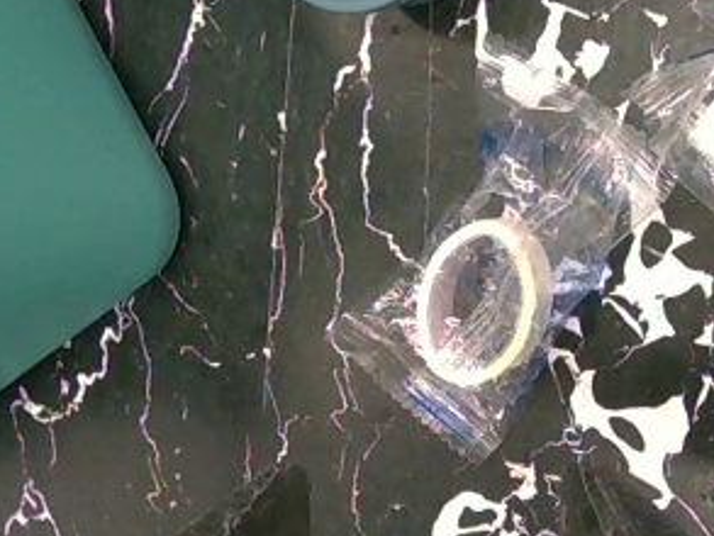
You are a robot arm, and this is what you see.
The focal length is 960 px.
Input: How far away from the viewer does the surface at <683, 196> sit?
Output: The image puts the surface at <683, 196> at a depth of 19.7cm.
Input: Please compute the straight-line distance between the surface at <690, 481> and the bagged tape roll at pixel <483, 303>.
Output: The distance separating the surface at <690, 481> and the bagged tape roll at pixel <483, 303> is roughly 6.1cm.
Input: How far away does the surface at <683, 120> sit from the point where this was shot?
Output: The scene depth at the surface at <683, 120> is 17.2cm.
Input: How far away does the bagged tape roll at pixel <483, 303> sit from the point where this was shot?
Output: The camera is separated from the bagged tape roll at pixel <483, 303> by 20.9cm.
